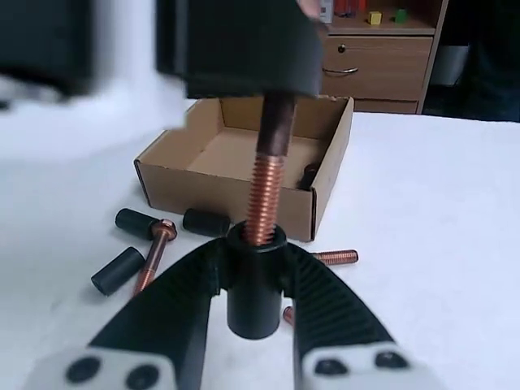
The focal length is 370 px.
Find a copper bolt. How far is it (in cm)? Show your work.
Location: (163, 231)
Endpoints: (137, 281), (169, 221)
Size in the image = sqrt((169 - 137)^2 + (281 - 221)^2) = 68 px
Actual size: about 5.0 cm
Depth = focal length * actual size / size in the image = 370 * 5.0 / 68 = 27.2 cm
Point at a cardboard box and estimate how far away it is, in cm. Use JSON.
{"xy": [214, 146], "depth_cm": 40.9}
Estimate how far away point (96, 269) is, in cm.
27.1
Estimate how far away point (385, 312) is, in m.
0.237
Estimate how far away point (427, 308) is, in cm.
23.8
